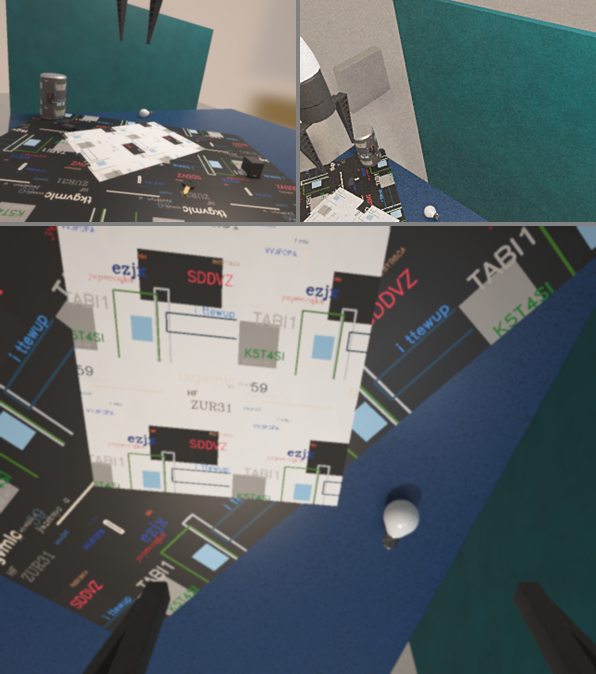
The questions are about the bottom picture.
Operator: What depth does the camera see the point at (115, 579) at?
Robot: 0.443 metres
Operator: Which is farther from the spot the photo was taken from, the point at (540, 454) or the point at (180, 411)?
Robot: the point at (540, 454)
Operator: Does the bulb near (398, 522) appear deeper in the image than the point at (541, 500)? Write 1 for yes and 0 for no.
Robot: 0
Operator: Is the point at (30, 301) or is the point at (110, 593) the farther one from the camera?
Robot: the point at (110, 593)
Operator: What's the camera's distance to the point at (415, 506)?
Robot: 0.403 metres
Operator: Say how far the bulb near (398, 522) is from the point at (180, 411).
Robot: 0.200 metres
